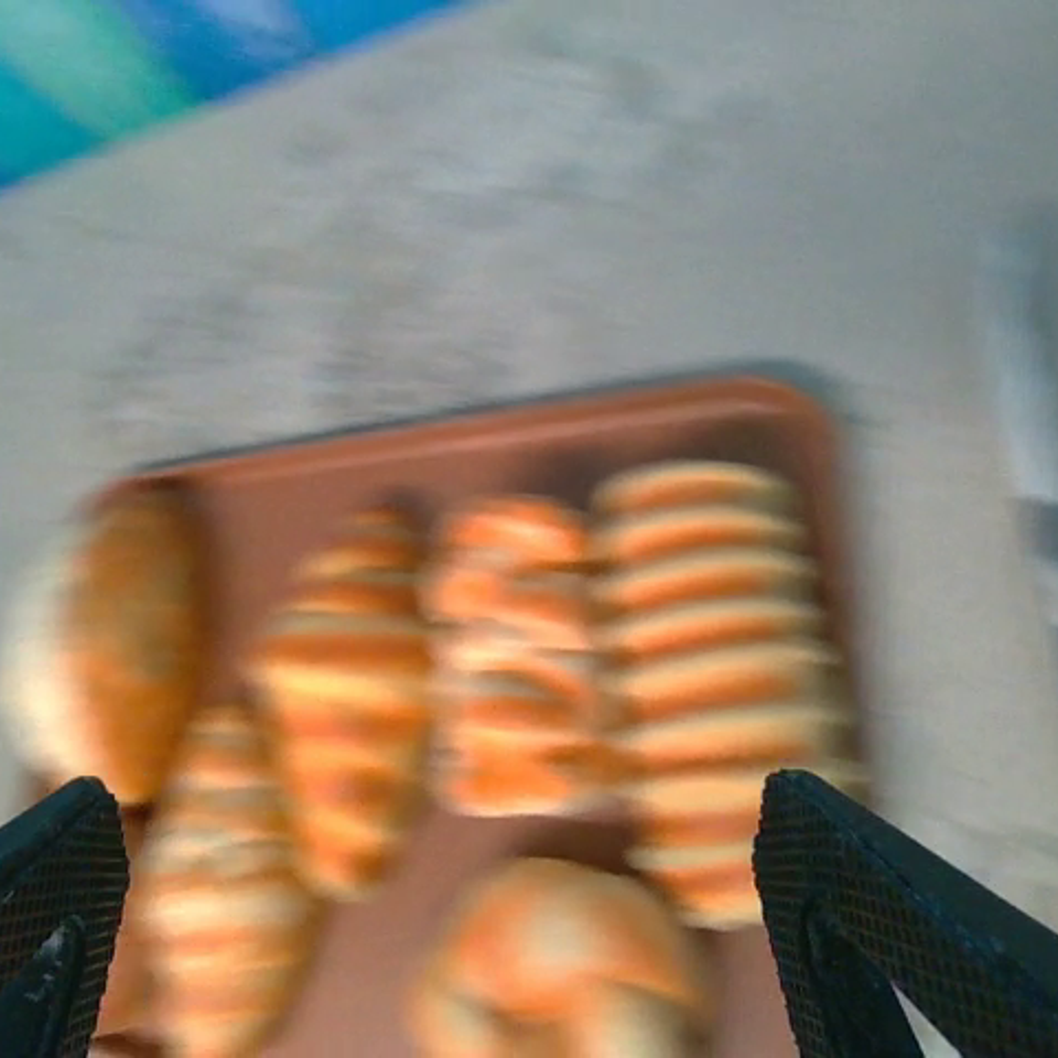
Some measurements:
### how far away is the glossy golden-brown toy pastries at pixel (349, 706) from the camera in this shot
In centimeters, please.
31.7

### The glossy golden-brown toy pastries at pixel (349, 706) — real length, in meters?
0.135

